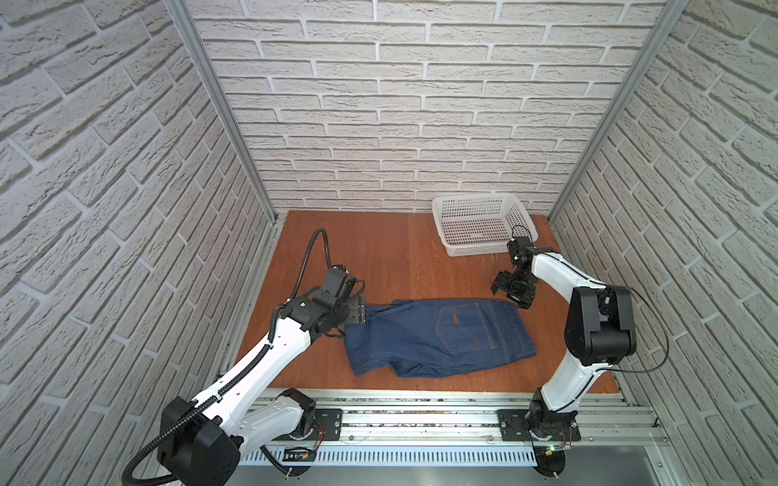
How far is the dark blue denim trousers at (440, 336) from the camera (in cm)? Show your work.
True size ≈ 21.5 cm
Opposite edges: (440, 299), (441, 374)
Size in the image = √((441 − 440)² + (374 − 299)²) = 75 px
Focal length ≈ 290 px
Depth = focal length × true size ÷ size in the image = 290 × 21.5 ÷ 75 = 83.1 cm
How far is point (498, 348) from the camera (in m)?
0.854
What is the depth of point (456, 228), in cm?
120.7
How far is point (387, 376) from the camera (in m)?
0.834
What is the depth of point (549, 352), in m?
0.888
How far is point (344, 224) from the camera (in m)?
1.224
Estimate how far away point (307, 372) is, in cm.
83.9
